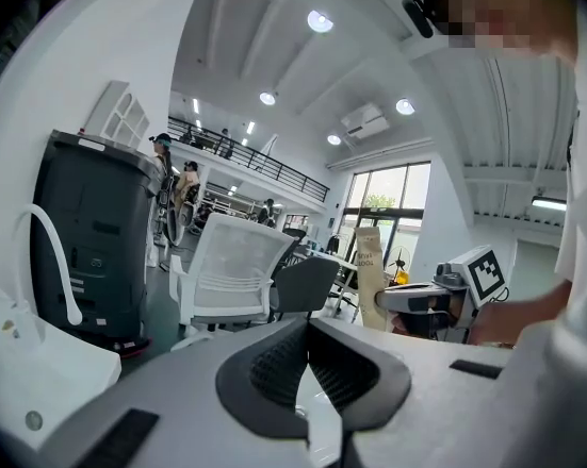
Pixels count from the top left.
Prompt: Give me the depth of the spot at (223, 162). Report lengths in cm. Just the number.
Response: 500.3

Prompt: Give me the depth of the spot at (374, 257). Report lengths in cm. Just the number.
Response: 21.6

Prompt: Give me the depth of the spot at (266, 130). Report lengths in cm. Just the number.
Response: 545.4

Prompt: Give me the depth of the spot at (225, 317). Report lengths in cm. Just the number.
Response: 68.9

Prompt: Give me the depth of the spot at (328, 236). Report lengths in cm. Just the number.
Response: 637.1

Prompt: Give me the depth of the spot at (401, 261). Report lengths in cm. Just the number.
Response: 326.2

